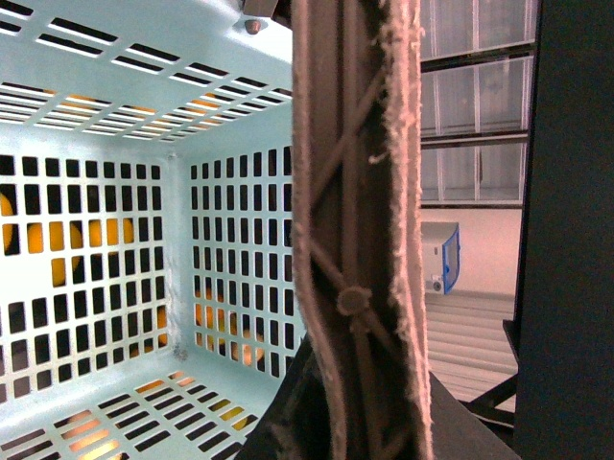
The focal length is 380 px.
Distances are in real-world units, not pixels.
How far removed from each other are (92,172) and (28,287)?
10.0cm

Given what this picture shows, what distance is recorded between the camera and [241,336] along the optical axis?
346 millimetres

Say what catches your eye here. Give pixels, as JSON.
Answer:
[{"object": "brown handle", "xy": [355, 240]}]

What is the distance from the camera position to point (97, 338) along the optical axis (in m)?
0.325

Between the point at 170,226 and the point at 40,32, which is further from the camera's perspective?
the point at 170,226

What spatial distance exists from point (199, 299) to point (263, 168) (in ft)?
0.494

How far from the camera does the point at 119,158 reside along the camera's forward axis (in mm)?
324

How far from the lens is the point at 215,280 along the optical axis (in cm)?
35.7

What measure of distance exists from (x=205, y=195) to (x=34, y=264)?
0.144m

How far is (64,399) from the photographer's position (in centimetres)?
30.5

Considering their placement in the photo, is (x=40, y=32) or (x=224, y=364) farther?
(x=224, y=364)

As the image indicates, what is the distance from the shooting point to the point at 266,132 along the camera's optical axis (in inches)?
11.40

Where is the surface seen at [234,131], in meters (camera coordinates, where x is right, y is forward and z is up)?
(-0.057, 0.299, 0.081)

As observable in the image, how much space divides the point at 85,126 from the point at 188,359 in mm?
228

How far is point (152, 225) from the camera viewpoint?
0.353 meters

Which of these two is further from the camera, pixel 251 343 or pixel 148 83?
pixel 251 343

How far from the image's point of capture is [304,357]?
0.085 metres

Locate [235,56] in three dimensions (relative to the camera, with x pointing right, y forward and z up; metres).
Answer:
(-0.034, 0.180, 0.085)
